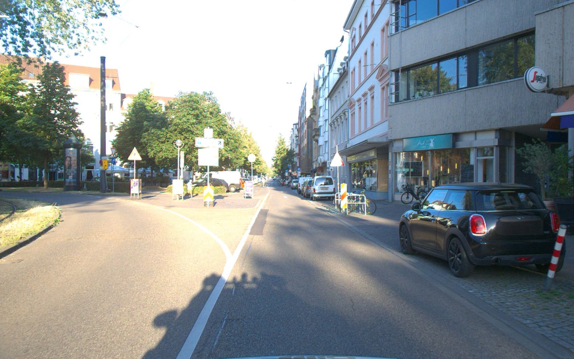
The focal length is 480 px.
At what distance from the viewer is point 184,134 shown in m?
46.8

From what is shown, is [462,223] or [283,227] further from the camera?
[283,227]

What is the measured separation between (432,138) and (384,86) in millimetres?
7464

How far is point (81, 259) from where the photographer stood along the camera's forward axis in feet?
30.8

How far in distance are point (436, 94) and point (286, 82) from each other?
12826 millimetres

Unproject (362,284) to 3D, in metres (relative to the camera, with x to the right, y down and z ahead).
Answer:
(1.06, 1.53, 7.19)

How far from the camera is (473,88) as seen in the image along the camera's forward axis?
23.3 meters

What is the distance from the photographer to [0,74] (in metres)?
53.0

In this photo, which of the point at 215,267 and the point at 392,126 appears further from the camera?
the point at 392,126

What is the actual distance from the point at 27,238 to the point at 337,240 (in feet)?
26.0

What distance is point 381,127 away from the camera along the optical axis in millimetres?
32974

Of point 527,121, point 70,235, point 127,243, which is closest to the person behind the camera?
point 127,243

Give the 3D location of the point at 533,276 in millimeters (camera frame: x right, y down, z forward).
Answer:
(3868, 1526, 7729)

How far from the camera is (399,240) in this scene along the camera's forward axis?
12338mm

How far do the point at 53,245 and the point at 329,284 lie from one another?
7.62 meters

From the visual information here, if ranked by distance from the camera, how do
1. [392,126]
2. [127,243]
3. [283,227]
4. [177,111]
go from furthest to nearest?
1. [177,111]
2. [392,126]
3. [283,227]
4. [127,243]

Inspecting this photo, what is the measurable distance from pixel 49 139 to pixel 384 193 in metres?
35.5

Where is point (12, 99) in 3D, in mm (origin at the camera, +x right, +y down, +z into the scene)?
(-31123, -8140, 53732)

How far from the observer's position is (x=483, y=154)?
2385cm

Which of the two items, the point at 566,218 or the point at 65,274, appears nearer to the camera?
the point at 566,218

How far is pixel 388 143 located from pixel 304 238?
18774mm

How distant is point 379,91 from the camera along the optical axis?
1310 inches

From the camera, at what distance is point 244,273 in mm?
7930
